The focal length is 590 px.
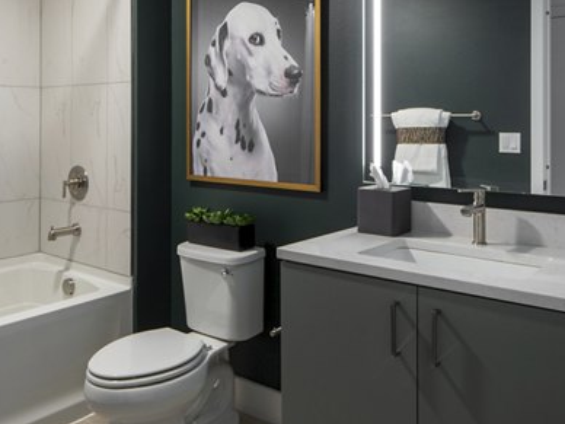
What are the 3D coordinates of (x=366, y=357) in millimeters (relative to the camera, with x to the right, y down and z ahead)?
(244, 427, 1758)

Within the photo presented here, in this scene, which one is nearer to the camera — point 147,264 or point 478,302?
point 478,302

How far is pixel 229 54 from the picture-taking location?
2702 mm

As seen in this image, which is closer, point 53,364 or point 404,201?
point 404,201

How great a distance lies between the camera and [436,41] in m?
2.14

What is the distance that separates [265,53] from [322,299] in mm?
1248

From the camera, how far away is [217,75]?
275cm

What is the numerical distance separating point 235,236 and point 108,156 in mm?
899

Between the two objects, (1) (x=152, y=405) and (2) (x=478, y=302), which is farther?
(1) (x=152, y=405)

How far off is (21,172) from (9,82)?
51 centimetres

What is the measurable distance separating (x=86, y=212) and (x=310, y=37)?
1529mm

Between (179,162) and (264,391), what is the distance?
1.19 metres

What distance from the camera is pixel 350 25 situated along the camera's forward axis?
7.70ft

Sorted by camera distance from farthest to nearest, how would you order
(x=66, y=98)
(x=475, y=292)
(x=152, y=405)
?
(x=66, y=98)
(x=152, y=405)
(x=475, y=292)

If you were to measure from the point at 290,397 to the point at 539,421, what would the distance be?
0.77 m

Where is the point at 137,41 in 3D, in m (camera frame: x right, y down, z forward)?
(-0.70, -0.83, 2.79)

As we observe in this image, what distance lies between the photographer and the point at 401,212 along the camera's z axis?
2153 millimetres

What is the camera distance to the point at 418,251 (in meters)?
2.09

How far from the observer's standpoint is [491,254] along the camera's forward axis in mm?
1957

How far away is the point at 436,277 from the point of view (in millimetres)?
1592

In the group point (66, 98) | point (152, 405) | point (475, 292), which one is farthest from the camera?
point (66, 98)

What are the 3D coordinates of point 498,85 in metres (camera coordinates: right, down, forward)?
(0.73, -0.43, 2.00)

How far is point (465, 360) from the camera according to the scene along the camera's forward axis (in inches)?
61.8
